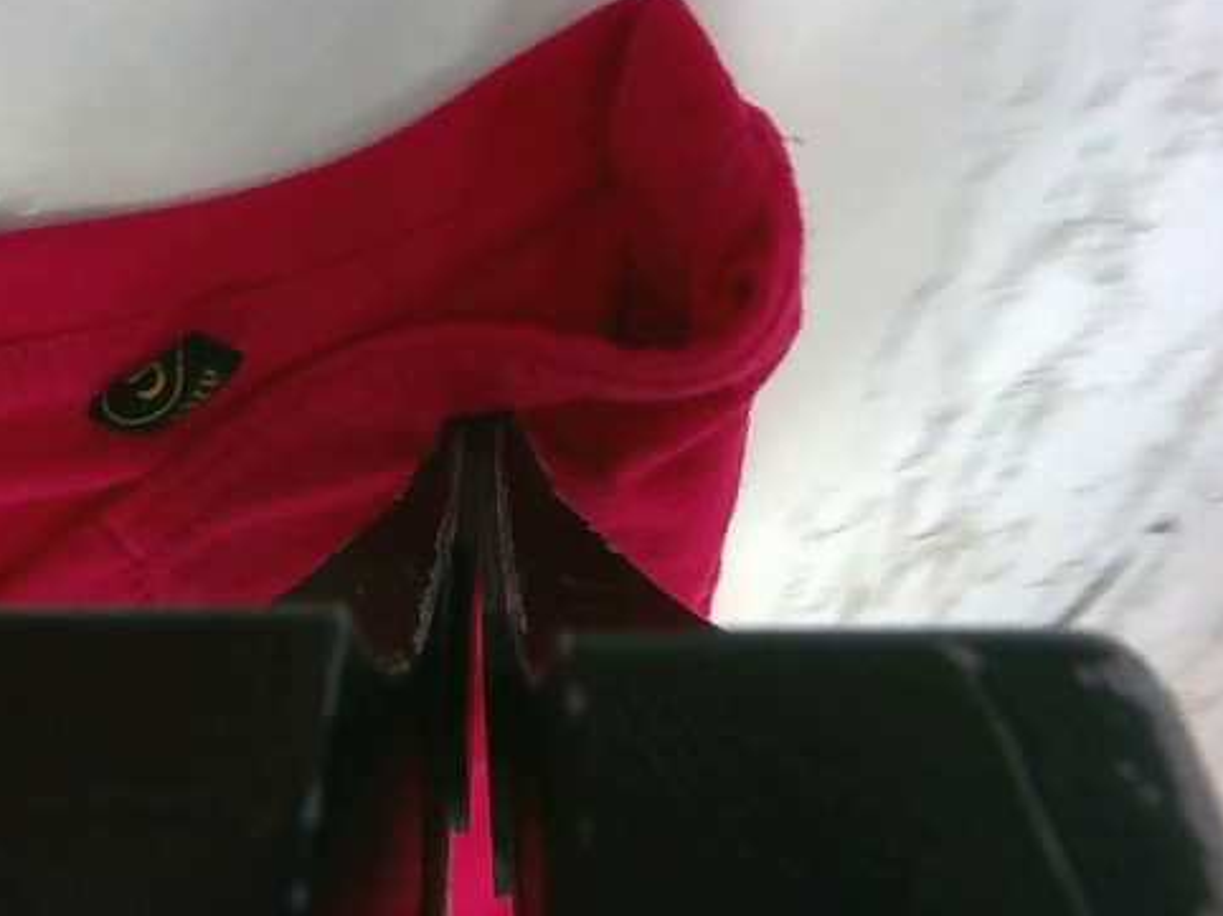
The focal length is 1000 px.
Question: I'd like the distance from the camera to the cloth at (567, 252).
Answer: It's roughly 0.139 meters from the lens.

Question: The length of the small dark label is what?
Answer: Somewhere around 0.018 meters.

